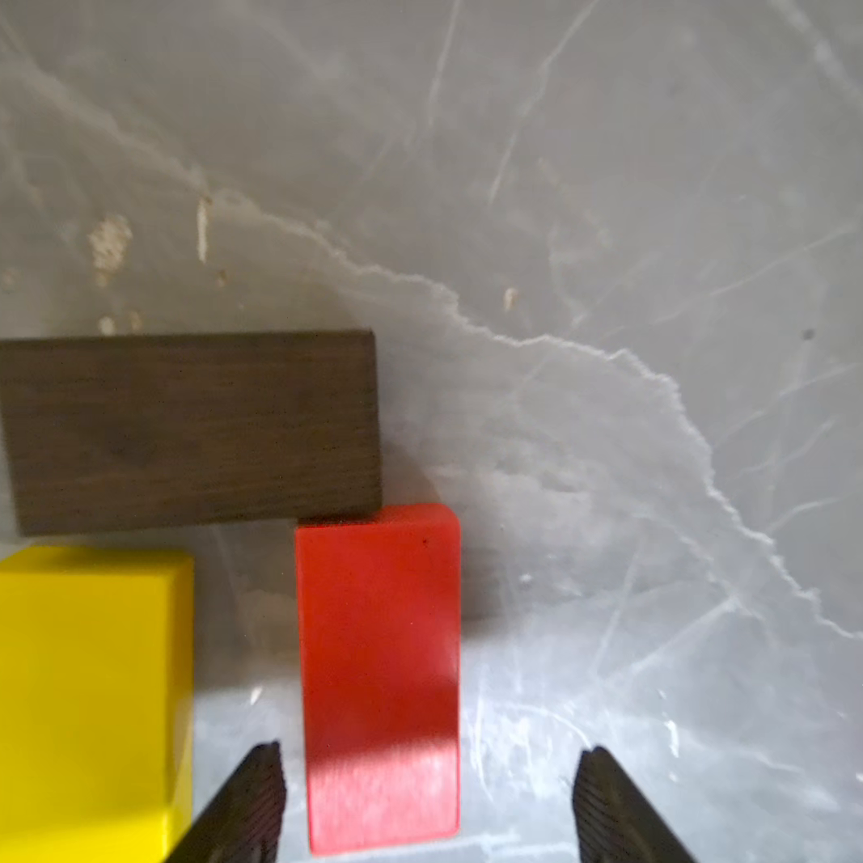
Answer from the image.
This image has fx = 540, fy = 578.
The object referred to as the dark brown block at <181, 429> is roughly 5.9 centimetres long.
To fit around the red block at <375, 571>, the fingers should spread 2.8 centimetres.
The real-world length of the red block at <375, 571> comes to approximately 6.1 centimetres.
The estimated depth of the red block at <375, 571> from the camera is 9.7 centimetres.
